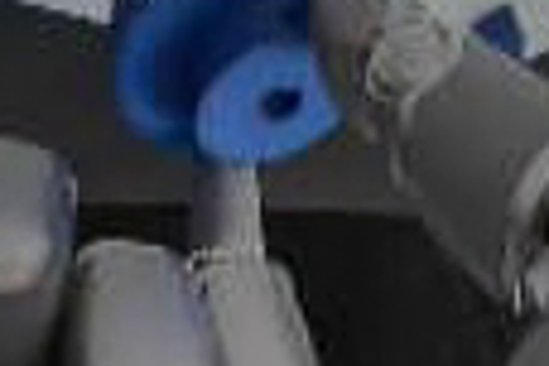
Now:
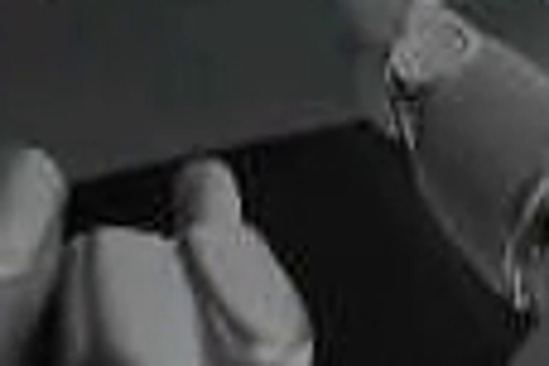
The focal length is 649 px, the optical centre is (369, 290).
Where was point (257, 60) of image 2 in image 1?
out of view
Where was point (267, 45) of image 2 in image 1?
out of view
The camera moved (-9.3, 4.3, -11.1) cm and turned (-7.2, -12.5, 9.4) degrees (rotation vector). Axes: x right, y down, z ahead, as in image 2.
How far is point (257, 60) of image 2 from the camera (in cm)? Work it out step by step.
In image 1: out of view, so can't triangulate
Estimated depth ≈ 29.1 cm
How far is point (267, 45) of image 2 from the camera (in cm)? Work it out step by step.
In image 1: out of view, so can't triangulate
Estimated depth ≈ 28.0 cm
